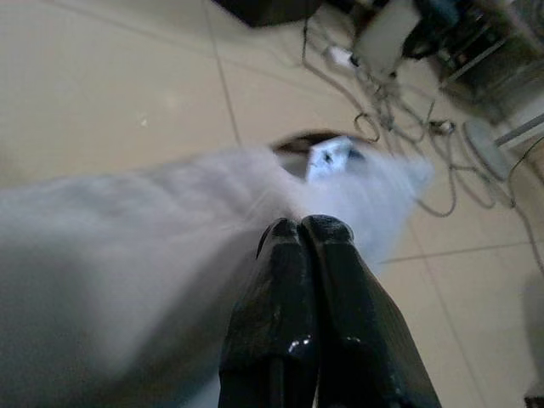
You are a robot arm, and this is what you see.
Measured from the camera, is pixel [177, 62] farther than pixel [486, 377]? no
